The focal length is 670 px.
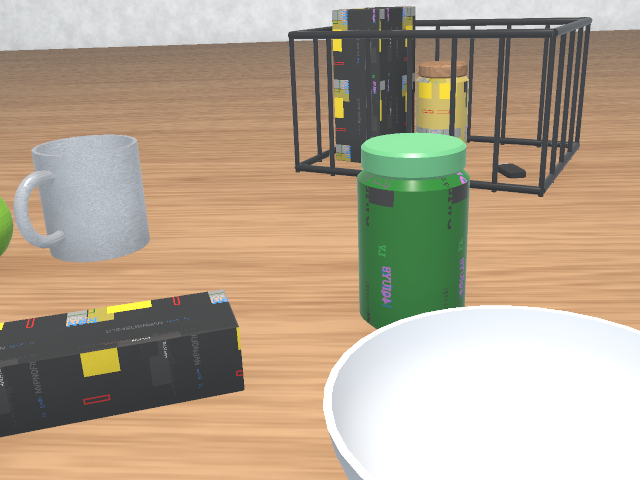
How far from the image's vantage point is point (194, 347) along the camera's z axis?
13.27 inches

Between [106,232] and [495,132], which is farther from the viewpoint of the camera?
[495,132]

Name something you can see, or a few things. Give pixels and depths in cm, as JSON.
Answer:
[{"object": "jar", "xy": [411, 226], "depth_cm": 37.0}, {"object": "box", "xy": [382, 77], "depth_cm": 77.1}]

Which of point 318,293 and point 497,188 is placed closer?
point 318,293

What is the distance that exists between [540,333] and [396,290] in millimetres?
97

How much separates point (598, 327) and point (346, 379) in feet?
0.383

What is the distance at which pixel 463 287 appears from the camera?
1.318 feet

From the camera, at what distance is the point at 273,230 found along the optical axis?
0.594 metres

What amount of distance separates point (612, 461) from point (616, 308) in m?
0.172

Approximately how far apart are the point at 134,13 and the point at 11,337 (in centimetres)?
297.0

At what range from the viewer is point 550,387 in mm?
305

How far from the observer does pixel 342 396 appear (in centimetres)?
26.5

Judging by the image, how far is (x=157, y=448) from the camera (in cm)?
31.1

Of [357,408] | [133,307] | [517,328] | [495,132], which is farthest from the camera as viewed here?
[495,132]

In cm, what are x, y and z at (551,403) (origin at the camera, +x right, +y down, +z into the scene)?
(10.4, 7.4, 30.2)

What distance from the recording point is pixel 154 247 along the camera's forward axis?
0.564 metres

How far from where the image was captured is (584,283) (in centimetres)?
46.5

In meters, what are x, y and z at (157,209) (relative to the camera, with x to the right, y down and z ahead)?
(-0.161, -0.030, 0.667)
